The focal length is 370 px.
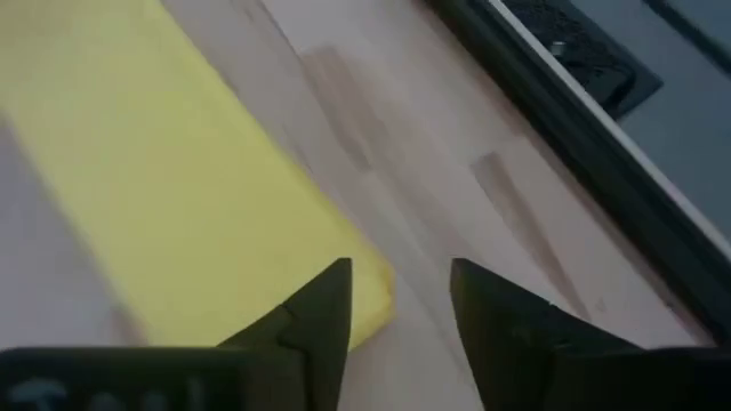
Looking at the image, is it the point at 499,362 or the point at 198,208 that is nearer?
the point at 499,362

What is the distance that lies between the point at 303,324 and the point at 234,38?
229mm

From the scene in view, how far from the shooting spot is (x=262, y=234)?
19.3 centimetres

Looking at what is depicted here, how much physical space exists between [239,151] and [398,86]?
4.02 inches

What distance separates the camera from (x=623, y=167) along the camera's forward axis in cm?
19.5

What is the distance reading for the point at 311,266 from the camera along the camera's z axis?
187 millimetres

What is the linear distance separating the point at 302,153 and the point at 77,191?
12.5cm

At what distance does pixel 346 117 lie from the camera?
21.9 centimetres

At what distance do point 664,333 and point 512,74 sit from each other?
15.8 centimetres

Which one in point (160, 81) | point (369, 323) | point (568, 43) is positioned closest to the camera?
point (369, 323)

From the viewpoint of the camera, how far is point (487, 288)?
0.08 metres

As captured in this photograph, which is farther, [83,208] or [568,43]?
[568,43]

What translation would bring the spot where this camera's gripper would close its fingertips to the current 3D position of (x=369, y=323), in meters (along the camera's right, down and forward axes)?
(-0.009, 0.037, 0.069)

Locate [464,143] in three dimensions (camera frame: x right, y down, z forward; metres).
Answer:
(0.056, -0.037, 0.214)

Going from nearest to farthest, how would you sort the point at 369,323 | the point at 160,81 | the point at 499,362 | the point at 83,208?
1. the point at 499,362
2. the point at 369,323
3. the point at 83,208
4. the point at 160,81

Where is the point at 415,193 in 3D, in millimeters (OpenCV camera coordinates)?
(26, -8, 203)

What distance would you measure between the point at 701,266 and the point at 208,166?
259 mm

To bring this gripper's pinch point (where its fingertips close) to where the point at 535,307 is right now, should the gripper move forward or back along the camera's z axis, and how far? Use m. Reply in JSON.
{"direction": "back", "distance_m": 0.037}

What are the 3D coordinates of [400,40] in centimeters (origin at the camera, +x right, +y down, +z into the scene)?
(2.2, -10.8, 23.9)

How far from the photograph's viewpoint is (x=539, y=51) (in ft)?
0.72

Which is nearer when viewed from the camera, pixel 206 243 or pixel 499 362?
pixel 499 362

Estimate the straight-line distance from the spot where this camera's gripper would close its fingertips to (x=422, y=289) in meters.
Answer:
0.08

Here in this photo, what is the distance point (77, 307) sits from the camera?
7.12 inches

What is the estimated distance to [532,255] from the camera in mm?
192

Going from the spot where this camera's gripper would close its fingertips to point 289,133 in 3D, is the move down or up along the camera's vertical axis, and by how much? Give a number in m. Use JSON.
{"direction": "up", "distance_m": 0.062}

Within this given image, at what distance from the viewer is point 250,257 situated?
0.19m

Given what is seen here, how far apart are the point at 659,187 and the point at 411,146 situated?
0.427 feet
